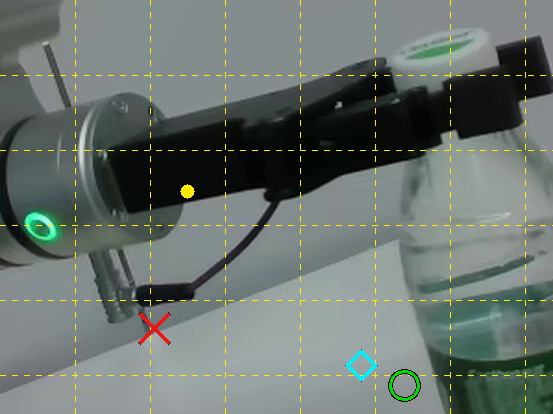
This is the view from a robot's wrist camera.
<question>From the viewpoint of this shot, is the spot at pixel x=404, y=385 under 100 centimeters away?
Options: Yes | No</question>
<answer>Yes</answer>
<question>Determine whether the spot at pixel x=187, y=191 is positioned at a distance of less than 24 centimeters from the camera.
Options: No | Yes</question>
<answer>No</answer>
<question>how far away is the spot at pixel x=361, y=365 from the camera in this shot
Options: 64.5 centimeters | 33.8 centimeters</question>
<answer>64.5 centimeters</answer>
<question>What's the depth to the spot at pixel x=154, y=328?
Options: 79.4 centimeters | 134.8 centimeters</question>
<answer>79.4 centimeters</answer>
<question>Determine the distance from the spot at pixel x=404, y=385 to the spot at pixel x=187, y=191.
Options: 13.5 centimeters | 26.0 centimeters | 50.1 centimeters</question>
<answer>26.0 centimeters</answer>
